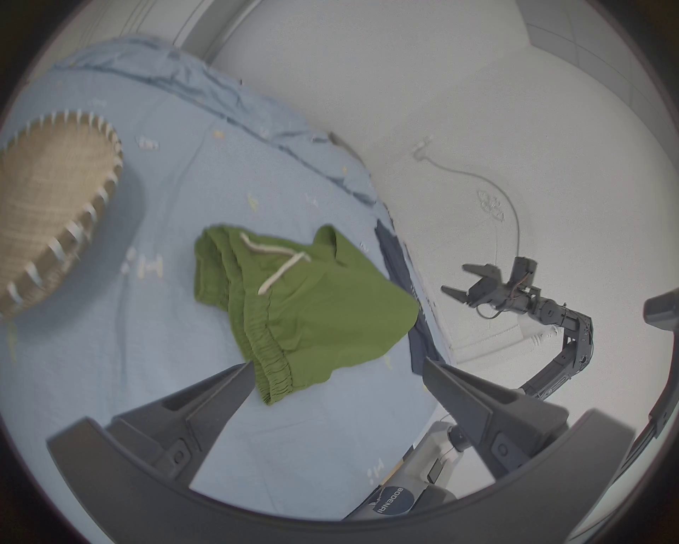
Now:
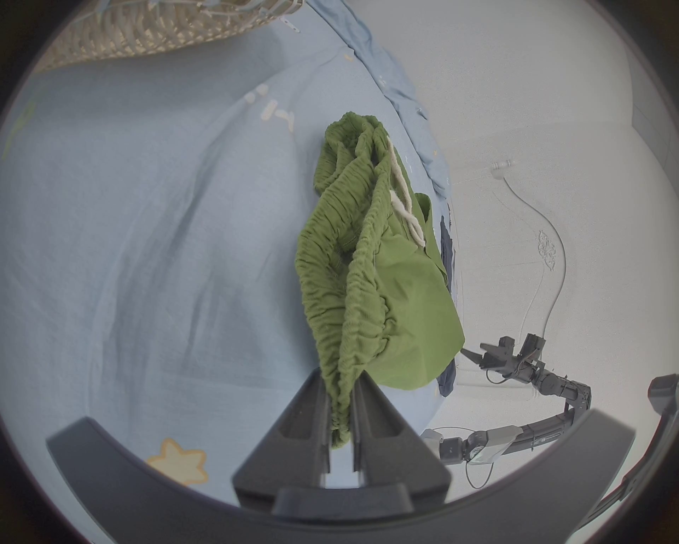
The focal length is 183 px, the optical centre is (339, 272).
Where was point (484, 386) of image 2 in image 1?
[485, 355]
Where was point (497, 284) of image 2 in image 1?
[457, 258]
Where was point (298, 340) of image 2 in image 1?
hidden
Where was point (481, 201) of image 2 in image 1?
[413, 187]
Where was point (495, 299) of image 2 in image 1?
[460, 272]
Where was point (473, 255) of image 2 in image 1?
[424, 240]
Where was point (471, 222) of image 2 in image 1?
[412, 211]
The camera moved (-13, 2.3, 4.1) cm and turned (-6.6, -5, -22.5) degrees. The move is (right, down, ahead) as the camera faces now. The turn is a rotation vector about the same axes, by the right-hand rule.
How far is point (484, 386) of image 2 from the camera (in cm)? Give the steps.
In image 1: (485, 355)
Lens distortion: too large to triangulate
Depth by eye: about 64.4 cm
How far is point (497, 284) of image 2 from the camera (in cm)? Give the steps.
In image 1: (457, 258)
Lens distortion: too large to triangulate
Depth by eye: about 77.0 cm
